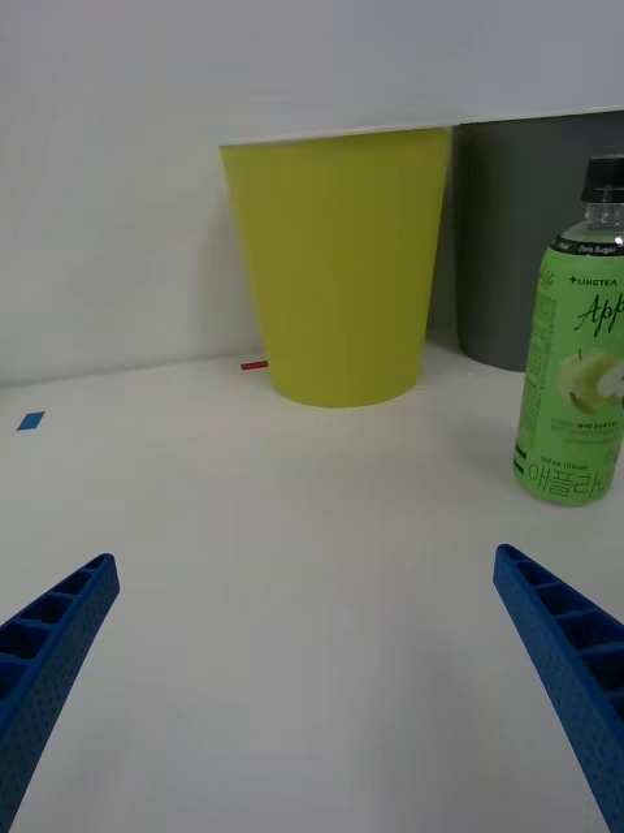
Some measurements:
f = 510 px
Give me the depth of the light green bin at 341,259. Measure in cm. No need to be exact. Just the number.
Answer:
41
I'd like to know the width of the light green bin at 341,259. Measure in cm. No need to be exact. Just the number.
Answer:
17
